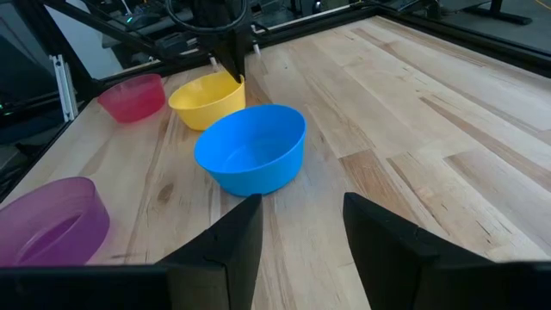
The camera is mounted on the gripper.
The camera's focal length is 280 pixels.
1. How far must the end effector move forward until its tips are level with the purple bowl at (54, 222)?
Measured along the approach axis, the fingertips are short of the purple bowl at (54, 222) by 0.174 meters.
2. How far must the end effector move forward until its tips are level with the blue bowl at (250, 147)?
Measured along the approach axis, the fingertips are short of the blue bowl at (250, 147) by 0.237 meters.
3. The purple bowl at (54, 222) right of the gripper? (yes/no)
No.
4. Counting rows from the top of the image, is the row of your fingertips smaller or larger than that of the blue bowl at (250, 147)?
The row number is larger for the fingertips.
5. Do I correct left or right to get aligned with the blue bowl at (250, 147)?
Relative to the end effector, the blue bowl at (250, 147) falls on the left.
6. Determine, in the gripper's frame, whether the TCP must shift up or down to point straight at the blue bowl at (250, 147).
In the gripper's frame, pointing straight at the blue bowl at (250, 147) requires the gripper to move down.
